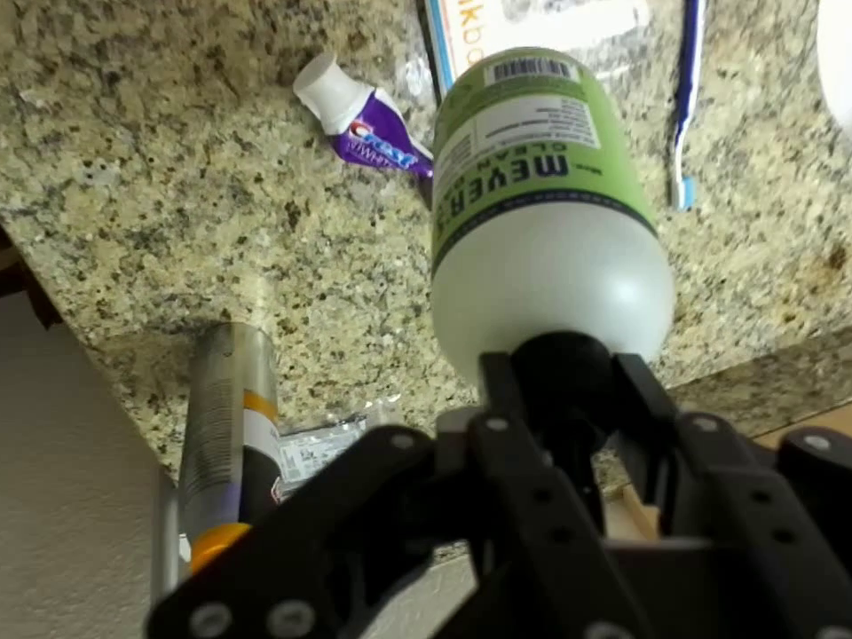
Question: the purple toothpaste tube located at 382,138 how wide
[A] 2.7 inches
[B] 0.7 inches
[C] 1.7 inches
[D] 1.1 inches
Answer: C

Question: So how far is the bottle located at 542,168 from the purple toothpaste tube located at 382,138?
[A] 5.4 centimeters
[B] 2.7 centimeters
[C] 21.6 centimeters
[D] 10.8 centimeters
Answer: C

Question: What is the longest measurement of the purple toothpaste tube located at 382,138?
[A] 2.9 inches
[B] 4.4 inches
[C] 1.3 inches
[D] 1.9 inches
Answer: A

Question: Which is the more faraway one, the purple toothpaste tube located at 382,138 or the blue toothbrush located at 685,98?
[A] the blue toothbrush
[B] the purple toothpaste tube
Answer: A

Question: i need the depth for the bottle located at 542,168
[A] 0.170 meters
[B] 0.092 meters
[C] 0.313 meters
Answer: A

